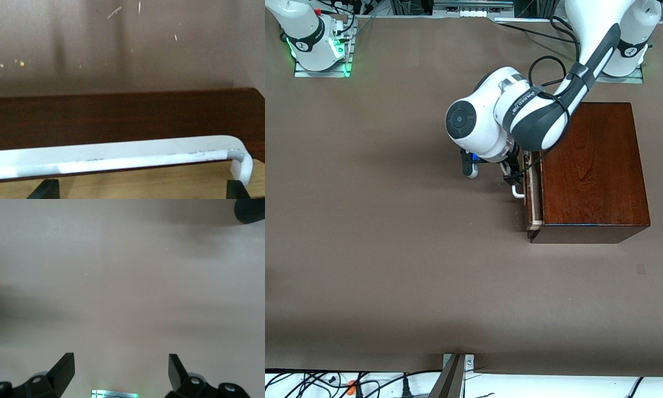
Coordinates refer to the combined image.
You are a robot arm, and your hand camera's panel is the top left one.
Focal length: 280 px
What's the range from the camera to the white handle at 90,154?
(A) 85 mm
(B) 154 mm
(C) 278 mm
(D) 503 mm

B

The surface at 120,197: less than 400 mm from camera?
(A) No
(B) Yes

B

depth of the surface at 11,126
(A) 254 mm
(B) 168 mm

A

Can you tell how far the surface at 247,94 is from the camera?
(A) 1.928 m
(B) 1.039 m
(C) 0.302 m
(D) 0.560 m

C

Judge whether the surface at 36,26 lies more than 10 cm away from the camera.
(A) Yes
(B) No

A

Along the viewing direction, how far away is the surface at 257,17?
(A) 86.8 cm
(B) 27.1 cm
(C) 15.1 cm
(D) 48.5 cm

B

